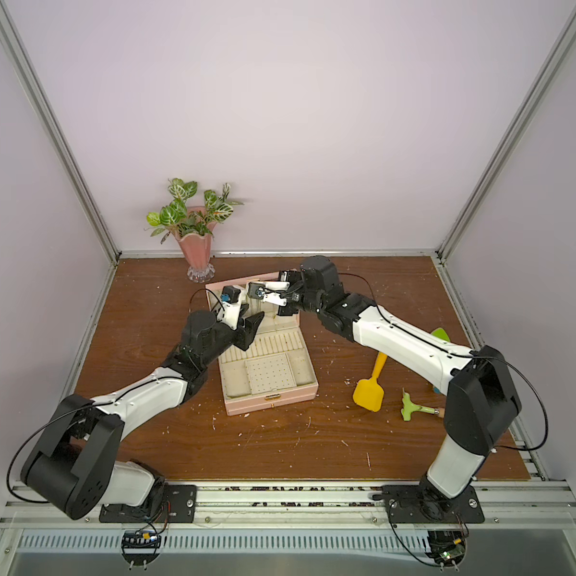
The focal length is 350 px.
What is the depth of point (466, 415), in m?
0.463
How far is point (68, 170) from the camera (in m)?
0.984
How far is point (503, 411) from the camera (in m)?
0.482
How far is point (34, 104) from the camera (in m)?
0.845
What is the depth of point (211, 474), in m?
0.796
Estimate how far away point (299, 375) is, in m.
0.899
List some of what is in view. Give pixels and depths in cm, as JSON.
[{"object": "potted plant pink vase", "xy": [193, 227], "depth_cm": 103.4}, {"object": "green toy rake", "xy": [406, 413], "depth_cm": 86.5}, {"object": "aluminium front rail", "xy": [227, 503], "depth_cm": 76.9}]
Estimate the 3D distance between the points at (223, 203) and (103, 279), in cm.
57.0
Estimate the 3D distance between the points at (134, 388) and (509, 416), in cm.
54.5
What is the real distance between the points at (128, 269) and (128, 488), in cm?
77.9
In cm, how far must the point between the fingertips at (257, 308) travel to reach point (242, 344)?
10.7
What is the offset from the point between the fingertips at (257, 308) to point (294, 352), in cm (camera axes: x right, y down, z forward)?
9.9, 11.8, 6.7
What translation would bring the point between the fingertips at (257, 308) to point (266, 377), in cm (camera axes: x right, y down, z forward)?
2.4, 17.0, 2.0
